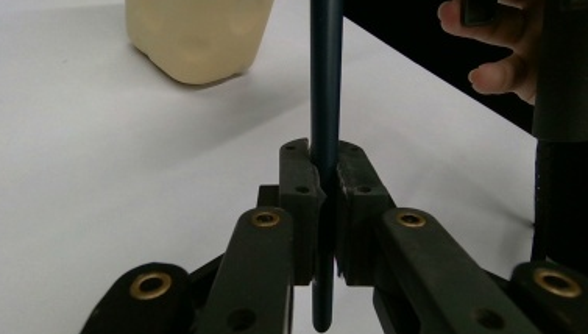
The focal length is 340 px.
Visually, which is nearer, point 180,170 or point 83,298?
point 83,298

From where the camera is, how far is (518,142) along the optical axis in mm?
418

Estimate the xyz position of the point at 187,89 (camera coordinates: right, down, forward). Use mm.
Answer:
(-81, -59, 260)

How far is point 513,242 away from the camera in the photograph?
27.1 centimetres

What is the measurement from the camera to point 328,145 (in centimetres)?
8.8

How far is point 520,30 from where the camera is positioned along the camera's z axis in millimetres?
176

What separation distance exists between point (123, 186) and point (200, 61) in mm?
106

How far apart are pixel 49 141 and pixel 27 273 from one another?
0.079 metres

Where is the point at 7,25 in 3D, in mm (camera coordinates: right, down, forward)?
(-201, -99, 239)

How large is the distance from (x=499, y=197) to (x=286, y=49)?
0.849 ft

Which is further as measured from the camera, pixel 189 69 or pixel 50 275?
pixel 189 69

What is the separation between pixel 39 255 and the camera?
0.146 m

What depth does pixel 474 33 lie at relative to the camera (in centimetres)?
17.4

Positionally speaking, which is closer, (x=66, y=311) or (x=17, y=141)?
(x=66, y=311)

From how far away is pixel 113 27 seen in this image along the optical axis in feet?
0.924

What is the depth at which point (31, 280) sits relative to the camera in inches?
5.46

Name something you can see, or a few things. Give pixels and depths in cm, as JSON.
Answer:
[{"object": "cream square cup", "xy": [201, 30], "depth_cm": 22.4}, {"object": "thin paintbrush", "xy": [326, 69], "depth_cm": 7.5}]

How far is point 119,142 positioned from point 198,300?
166 millimetres
